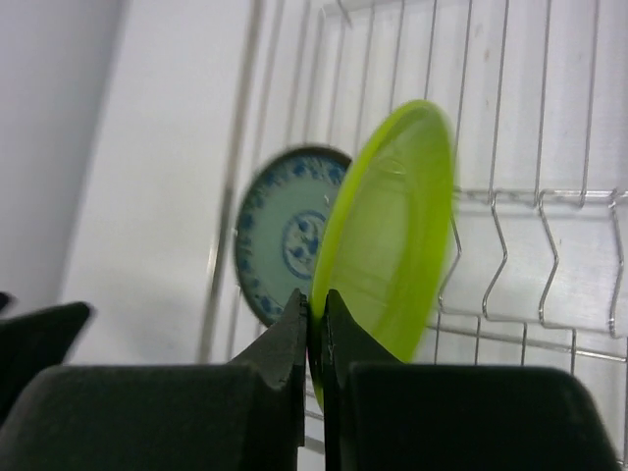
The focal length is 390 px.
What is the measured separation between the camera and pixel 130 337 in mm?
516

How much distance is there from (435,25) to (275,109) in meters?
0.193

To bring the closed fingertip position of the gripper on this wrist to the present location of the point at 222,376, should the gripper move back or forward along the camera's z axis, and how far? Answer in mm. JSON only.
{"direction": "back", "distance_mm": 115}

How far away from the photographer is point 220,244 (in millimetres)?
463

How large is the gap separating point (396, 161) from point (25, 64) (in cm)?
67.5

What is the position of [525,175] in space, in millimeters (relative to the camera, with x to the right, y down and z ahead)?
(168, -51, 311)

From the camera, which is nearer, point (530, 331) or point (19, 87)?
point (530, 331)

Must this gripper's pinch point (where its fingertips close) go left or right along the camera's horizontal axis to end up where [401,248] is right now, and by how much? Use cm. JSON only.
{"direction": "right", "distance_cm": 4.9}

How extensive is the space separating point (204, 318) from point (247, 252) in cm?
21.9

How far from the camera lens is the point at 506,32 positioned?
337mm

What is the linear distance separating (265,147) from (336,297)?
1.148 ft

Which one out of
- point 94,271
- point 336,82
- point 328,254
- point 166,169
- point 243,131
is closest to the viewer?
point 328,254

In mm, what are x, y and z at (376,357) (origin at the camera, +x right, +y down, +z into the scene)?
(12, 26, 83)

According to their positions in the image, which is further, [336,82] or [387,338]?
[336,82]

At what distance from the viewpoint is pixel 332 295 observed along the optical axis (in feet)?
0.446

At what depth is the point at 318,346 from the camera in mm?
121

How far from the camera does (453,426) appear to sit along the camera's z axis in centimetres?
3.0

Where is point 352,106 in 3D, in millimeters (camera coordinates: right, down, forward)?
(36, -138, 404)

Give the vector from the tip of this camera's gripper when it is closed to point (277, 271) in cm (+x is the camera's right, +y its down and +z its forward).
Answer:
(-2.9, 0.2, 14.4)

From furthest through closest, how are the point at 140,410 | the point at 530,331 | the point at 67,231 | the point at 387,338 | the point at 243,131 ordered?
1. the point at 67,231
2. the point at 243,131
3. the point at 530,331
4. the point at 387,338
5. the point at 140,410

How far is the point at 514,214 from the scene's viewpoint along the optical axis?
310 mm

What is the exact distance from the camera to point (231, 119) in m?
0.490

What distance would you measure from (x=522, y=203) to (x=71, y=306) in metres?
0.334

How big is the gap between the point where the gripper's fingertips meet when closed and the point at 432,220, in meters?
0.109

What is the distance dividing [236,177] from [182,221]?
10.1 cm

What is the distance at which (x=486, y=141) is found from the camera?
13.03 inches

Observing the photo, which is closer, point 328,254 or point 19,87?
point 328,254
